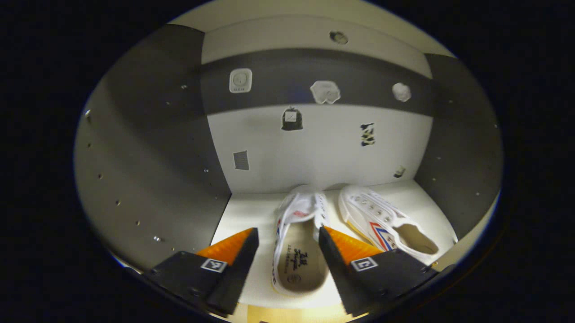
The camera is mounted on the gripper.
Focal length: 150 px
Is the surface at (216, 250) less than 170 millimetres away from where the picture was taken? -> Yes
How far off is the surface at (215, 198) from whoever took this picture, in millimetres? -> 239
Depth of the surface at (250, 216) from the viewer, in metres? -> 0.25
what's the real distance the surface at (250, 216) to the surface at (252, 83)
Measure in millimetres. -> 261
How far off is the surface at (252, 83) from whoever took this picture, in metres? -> 0.18
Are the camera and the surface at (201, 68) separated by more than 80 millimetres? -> Yes
